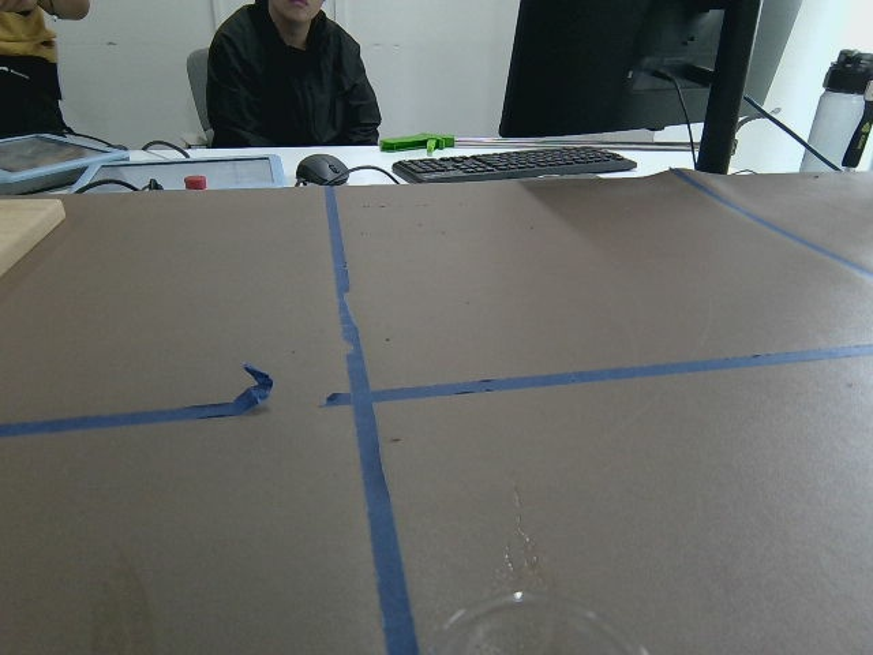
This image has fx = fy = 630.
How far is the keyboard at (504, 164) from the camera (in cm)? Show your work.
True size: about 43.7 cm
Edges: (395, 171), (623, 157)
Size in the image = sqrt((623 - 395)^2 + (171 - 157)^2) = 228 px
Depth = focal length * true size / size in the image = 630 * 43.7 / 228 = 120.8 cm
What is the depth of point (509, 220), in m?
0.581
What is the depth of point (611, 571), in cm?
22.7
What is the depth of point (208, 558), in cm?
22.6
